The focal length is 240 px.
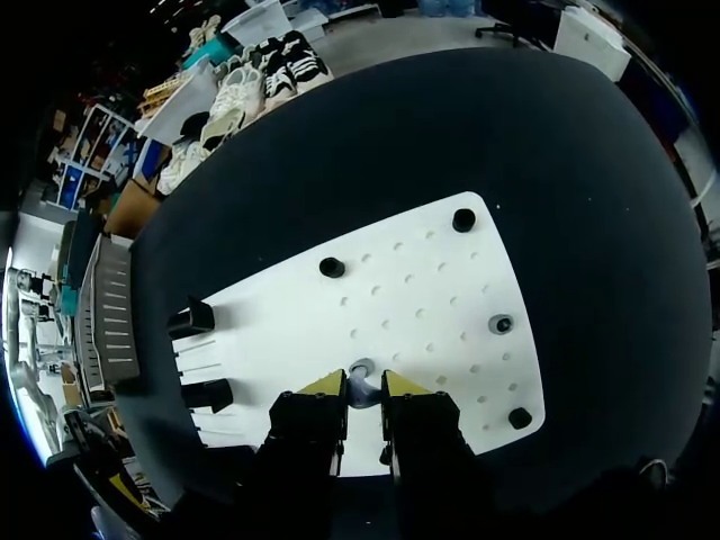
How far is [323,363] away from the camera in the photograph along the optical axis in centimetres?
13.8

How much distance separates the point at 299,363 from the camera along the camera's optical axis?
0.468ft

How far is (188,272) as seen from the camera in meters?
0.20

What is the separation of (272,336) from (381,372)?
77 millimetres

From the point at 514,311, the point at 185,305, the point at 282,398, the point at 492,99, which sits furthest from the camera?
the point at 185,305

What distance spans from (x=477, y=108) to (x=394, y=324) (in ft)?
0.60

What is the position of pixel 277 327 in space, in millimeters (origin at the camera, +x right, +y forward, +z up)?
(-59, 150, -31)

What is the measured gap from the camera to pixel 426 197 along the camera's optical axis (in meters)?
0.14

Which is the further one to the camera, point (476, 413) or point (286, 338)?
point (286, 338)

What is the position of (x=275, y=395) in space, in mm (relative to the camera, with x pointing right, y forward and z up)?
(-63, 145, -80)

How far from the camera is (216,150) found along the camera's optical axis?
0.712 feet

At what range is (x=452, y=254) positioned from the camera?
0.416 feet

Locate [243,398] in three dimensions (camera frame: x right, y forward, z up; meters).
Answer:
(-0.095, 0.152, -0.091)

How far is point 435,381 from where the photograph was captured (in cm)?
12.1

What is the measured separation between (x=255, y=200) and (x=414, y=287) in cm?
15.0

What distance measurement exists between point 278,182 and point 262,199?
1.9cm

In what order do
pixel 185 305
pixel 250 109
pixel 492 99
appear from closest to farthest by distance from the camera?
pixel 492 99, pixel 185 305, pixel 250 109

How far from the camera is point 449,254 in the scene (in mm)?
127

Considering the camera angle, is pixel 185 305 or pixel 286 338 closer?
pixel 286 338

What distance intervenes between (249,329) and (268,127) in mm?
200

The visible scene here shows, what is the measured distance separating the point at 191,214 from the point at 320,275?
194 millimetres

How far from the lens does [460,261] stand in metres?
0.12
